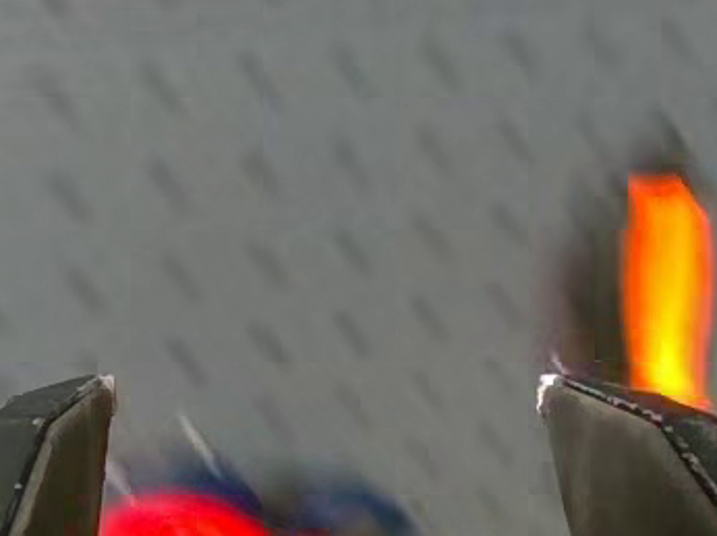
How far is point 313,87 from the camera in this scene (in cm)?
23.2

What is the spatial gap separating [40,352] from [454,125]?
0.442 feet

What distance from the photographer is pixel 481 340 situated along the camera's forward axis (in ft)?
0.862

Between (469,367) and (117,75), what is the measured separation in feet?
0.454

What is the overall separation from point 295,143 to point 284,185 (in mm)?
12

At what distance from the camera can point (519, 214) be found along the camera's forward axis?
0.839 feet

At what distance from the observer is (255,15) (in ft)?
0.732

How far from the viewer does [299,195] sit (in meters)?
0.234

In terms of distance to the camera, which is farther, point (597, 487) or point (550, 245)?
point (550, 245)

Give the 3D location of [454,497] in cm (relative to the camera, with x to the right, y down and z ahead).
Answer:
(3.2, 7.8, 27.7)

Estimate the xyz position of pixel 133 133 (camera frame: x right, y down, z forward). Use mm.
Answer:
(-61, -37, 219)

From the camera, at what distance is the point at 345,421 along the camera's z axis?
0.839 ft

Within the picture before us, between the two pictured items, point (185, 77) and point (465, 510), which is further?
point (465, 510)

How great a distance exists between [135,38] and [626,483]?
0.175 meters

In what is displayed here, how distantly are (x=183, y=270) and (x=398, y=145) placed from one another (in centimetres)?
7.1

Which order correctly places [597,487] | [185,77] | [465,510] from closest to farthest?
[597,487]
[185,77]
[465,510]

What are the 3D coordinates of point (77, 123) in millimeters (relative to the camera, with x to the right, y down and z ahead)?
(-75, -39, 214)

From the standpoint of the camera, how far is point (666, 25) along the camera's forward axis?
26.8 centimetres

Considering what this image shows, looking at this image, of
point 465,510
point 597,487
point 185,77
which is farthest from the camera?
point 465,510

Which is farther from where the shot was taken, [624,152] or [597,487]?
[624,152]

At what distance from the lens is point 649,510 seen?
0.271 feet

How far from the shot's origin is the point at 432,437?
268 millimetres
